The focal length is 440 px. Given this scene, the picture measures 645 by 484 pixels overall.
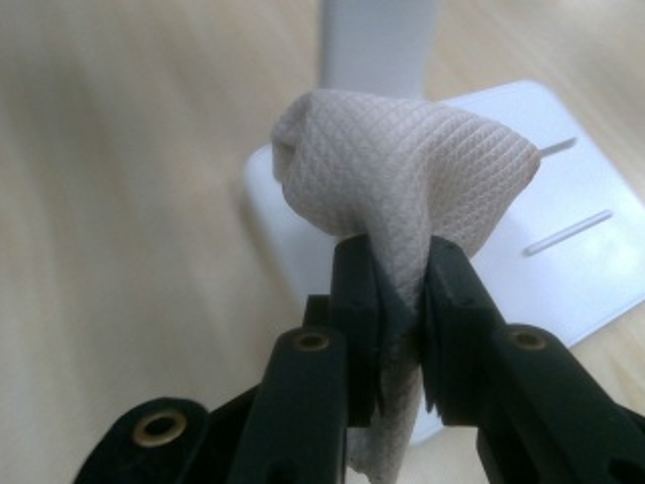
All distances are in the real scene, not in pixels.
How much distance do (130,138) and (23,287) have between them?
2.85 inches

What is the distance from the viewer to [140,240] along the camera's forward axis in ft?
0.554

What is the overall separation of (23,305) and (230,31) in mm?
164

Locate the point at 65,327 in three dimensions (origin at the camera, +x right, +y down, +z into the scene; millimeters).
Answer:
(-84, 28, 150)

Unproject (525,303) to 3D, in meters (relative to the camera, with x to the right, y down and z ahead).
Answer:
(0.078, 0.024, 0.163)

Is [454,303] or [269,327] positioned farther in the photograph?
[269,327]

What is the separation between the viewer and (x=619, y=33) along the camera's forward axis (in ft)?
0.990

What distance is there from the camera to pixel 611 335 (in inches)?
6.93

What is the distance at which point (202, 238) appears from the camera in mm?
173

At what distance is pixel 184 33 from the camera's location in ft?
0.747

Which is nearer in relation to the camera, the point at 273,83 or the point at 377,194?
the point at 377,194

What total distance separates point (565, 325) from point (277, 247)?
0.113m

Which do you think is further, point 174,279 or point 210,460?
point 174,279

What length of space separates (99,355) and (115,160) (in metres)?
0.081

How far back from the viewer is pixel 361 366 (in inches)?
2.83

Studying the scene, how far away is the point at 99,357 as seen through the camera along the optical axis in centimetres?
14.7

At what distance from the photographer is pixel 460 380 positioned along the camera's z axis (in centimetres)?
7.1
